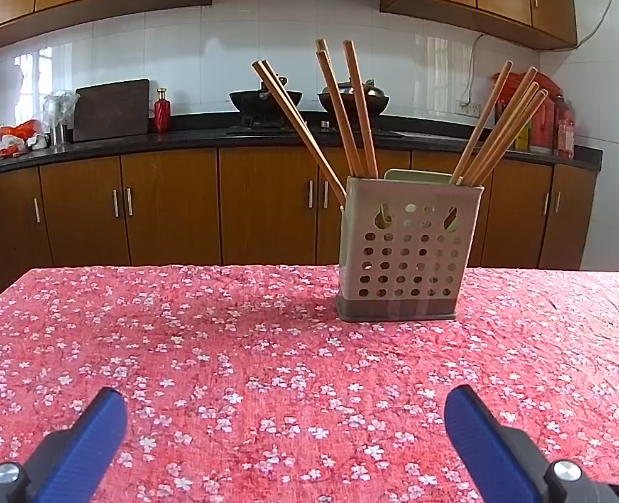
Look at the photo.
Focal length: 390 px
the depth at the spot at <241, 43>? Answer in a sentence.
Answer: The range from the camera to the spot at <241, 43> is 1.76 m.
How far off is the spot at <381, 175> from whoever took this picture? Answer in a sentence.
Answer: In this image, the depth of the spot at <381, 175> is roughly 1.50 m.
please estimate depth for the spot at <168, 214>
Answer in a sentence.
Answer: Looking through the camera, the spot at <168, 214> is about 1.42 m away.
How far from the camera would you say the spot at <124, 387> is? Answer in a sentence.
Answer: Seen from the camera, the spot at <124, 387> lies at a depth of 0.26 m.
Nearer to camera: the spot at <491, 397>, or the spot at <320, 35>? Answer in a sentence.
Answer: Checking the spot at <491, 397> against the spot at <320, 35>, the one with less depth is the spot at <491, 397>.
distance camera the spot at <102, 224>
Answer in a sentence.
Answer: Seen from the camera, the spot at <102, 224> lies at a depth of 1.38 m.
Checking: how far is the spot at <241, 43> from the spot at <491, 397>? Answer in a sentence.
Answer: From the spot at <241, 43> to the spot at <491, 397> it is 1.96 m.
